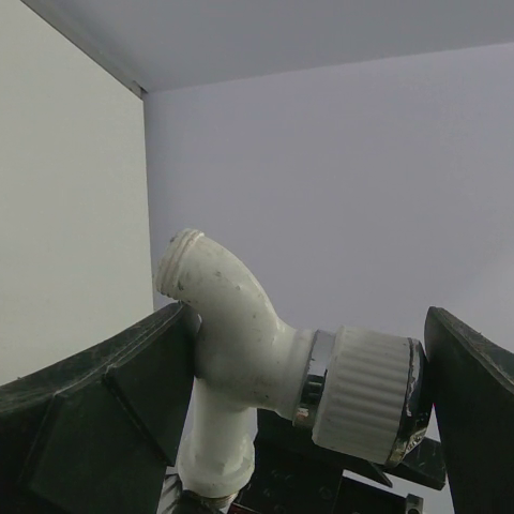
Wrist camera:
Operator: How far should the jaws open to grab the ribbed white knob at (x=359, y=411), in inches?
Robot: approx. 0.9in
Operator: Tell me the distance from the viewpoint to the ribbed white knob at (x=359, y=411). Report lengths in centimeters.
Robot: approx. 13.4cm
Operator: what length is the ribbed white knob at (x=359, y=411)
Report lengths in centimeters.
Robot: approx. 3.7cm
